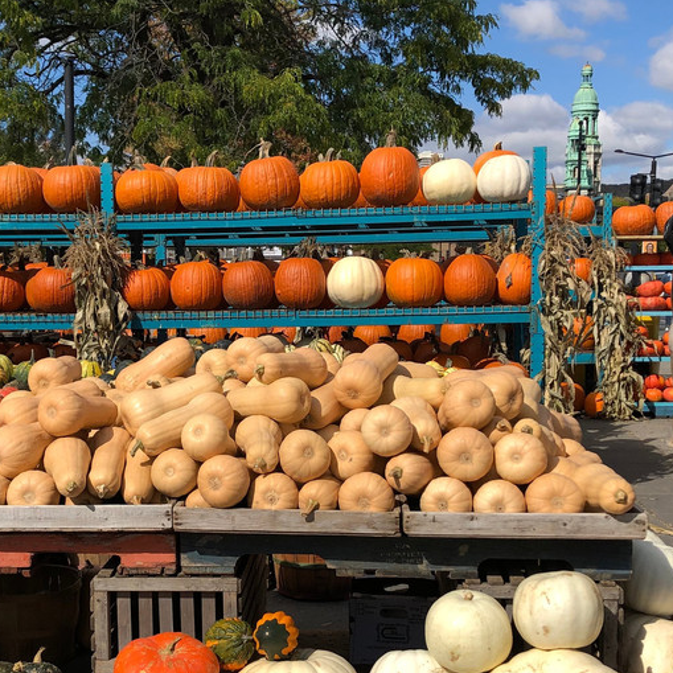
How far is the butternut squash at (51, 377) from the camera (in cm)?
449.6
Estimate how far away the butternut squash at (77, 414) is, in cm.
386.1
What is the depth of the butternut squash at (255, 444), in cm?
377.0
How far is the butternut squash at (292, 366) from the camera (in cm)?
405.5
